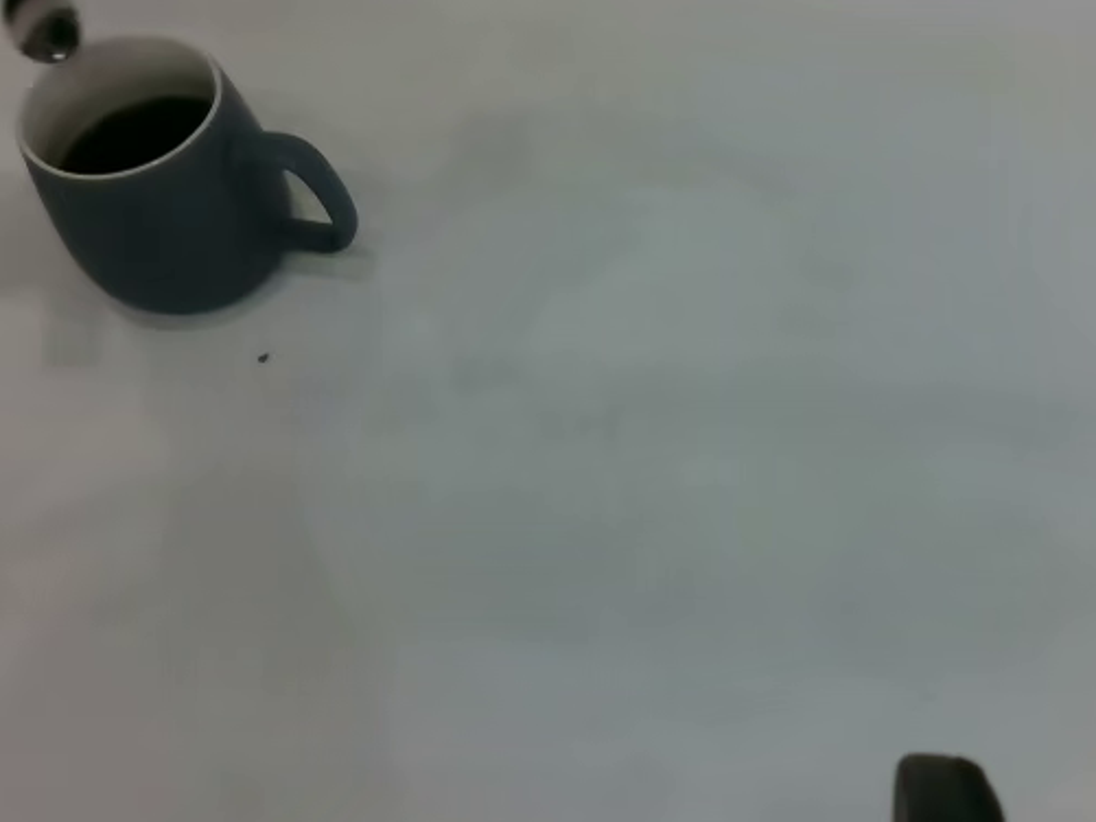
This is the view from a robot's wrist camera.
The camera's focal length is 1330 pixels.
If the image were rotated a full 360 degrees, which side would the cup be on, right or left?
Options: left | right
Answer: left
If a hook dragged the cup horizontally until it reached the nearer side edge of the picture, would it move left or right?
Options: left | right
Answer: left
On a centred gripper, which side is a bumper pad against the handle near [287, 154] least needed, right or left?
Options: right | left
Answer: right
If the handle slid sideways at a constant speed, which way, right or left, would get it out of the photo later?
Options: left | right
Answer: right
